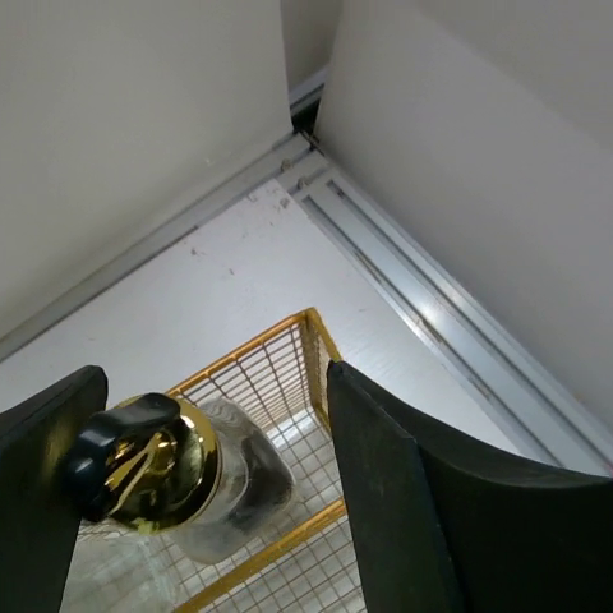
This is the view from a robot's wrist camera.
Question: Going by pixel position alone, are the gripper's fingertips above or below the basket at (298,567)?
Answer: above

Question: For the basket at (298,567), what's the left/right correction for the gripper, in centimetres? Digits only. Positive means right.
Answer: 5.5

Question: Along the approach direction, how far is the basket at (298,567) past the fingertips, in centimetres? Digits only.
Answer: 1.4

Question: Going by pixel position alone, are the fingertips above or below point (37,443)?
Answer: above

